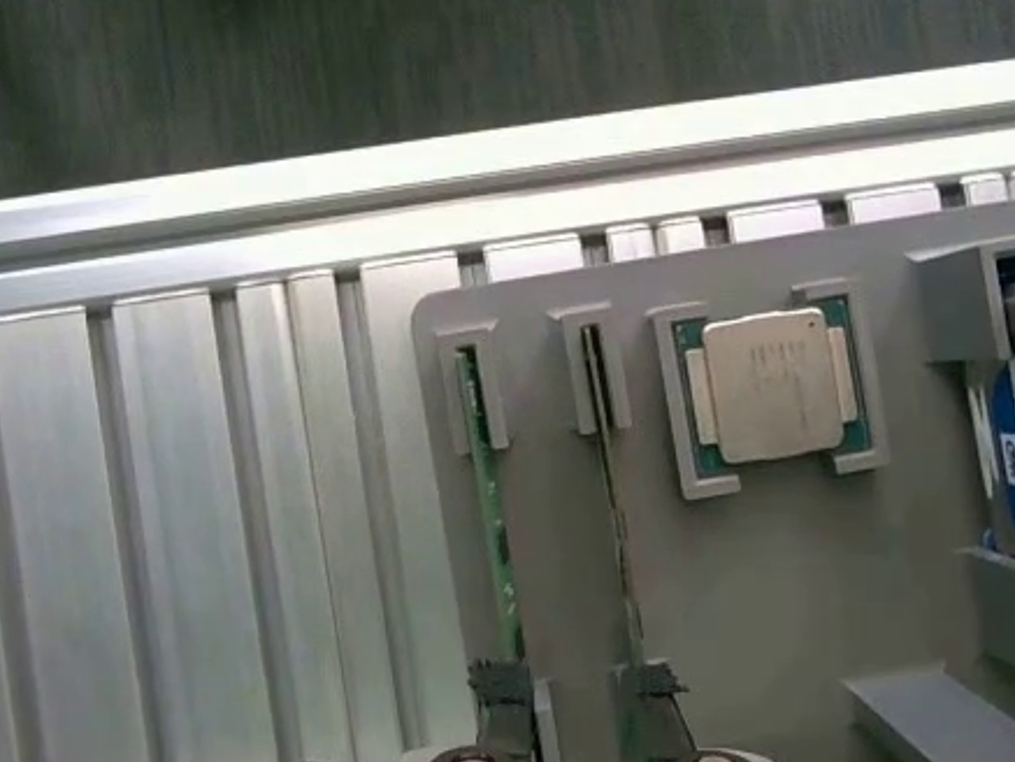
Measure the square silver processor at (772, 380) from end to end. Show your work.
Physical span ≈ 4.3 cm
Edges: (761, 314), (785, 456)
Apparent span = sqrt((785 - 761)^2 + (456 - 314)^2) = 144 px
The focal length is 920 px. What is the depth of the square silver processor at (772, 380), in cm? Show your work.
Depth = focal length * physical span / apparent span = 920 * 4.3 / 144 = 27.5 cm
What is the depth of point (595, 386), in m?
0.260
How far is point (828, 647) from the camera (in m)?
0.286
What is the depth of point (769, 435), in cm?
27.4
